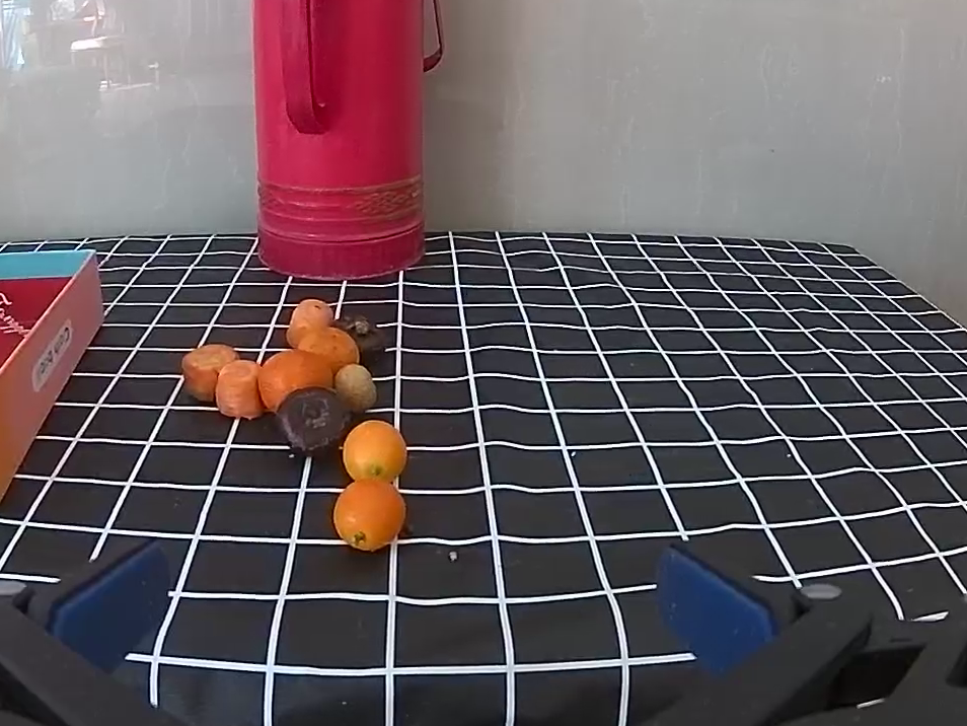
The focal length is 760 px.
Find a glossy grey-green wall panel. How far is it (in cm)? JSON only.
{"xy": [739, 34], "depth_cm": 66.1}
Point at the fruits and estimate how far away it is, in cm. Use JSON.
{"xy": [298, 379], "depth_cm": 40.6}
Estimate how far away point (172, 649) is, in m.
0.270
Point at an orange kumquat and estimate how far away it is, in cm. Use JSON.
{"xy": [374, 450], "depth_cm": 35.8}
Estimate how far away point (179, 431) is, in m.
0.412
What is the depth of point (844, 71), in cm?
67.3
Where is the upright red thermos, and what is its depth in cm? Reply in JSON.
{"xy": [341, 85], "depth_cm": 54.3}
